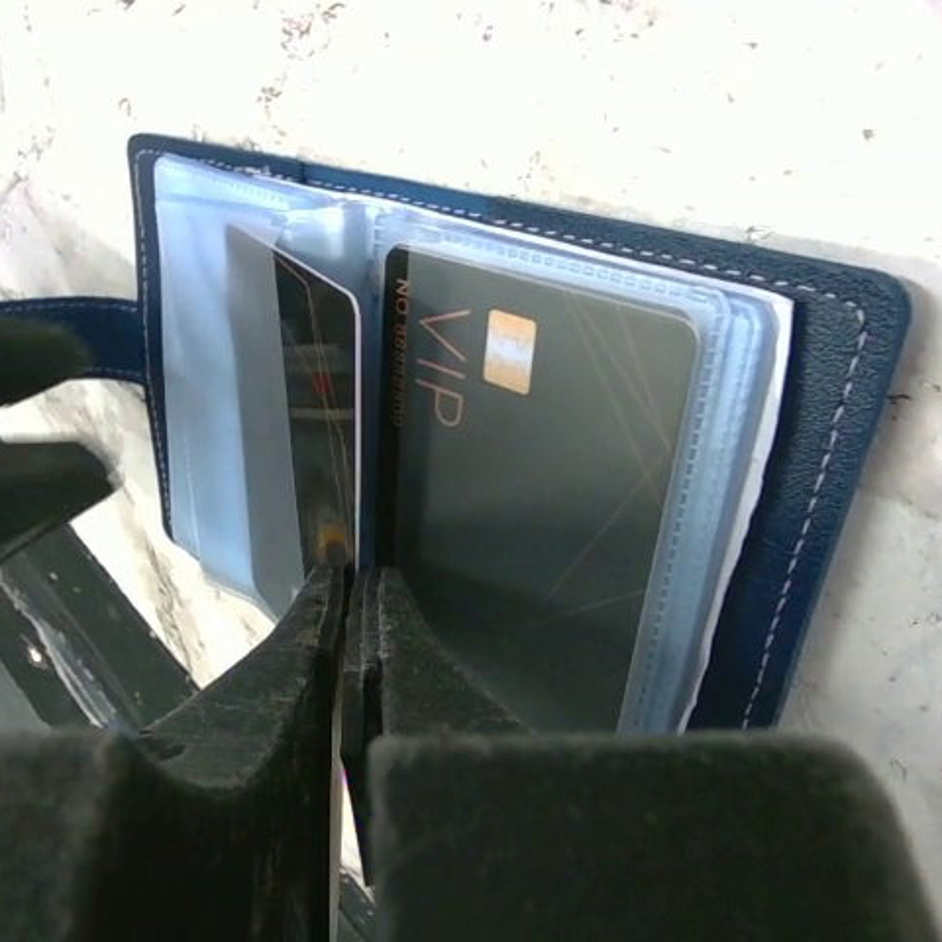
For alignment with the black VIP card at (538, 371), the direction of travel is right.
The approach depth from the fingertips to the black VIP card at (538, 371) is about 0.007 metres.
